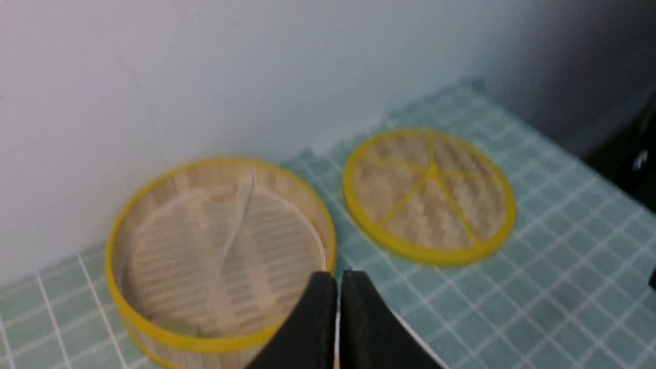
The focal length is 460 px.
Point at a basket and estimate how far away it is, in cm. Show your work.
Pixel: (219, 245)
Edges: (134, 340), (290, 172)
Span in pixels = sqrt((290 - 134)^2 + (340 - 172)^2) = 229 px
Real span: about 27.3 cm
Distance = focal length * real span / span in pixels = 460 * 27.3 / 229 = 54.8 cm
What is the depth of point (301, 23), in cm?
56.4
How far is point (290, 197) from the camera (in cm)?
62.9
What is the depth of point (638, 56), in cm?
143.2
